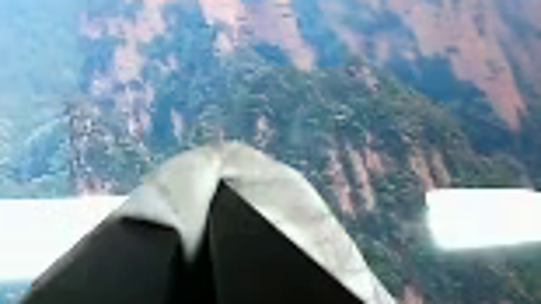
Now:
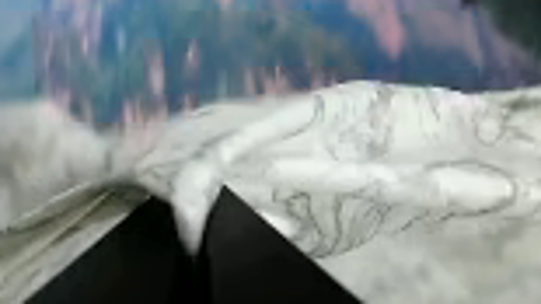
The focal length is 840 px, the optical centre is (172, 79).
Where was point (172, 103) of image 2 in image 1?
hidden
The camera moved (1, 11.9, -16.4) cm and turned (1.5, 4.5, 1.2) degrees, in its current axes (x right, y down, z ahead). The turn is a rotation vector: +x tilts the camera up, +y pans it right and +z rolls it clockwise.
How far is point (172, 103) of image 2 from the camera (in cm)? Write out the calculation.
In image 1: hidden, so can't triangulate
Estimated depth ≈ 73.7 cm
